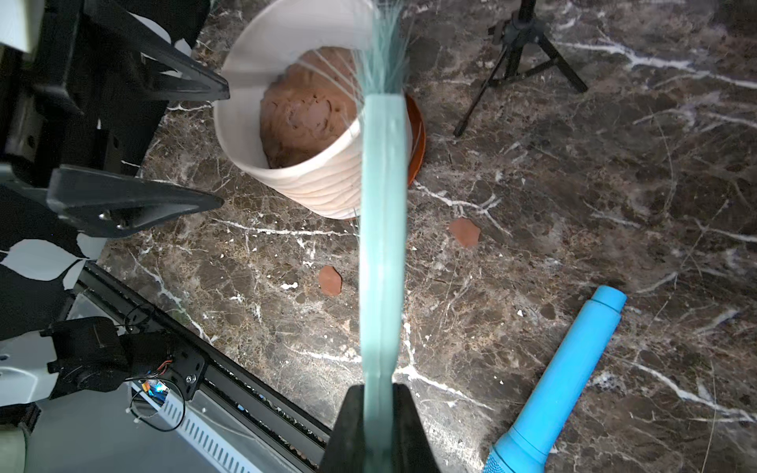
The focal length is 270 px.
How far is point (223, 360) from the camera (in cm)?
43.0
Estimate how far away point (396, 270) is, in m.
0.07
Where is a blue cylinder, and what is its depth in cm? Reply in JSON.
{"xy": [521, 449], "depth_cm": 26.3}
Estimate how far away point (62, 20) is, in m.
0.15
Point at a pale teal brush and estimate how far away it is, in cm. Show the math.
Position in the image: (385, 198)
Edges: (360, 237), (405, 236)
Apparent size = √((405 − 360)² + (237 − 236)²) = 45 px
Physical size ≈ 1.1 cm
Distance = focal length × physical size / apparent size = 270 × 1.1 / 45 = 6.6 cm
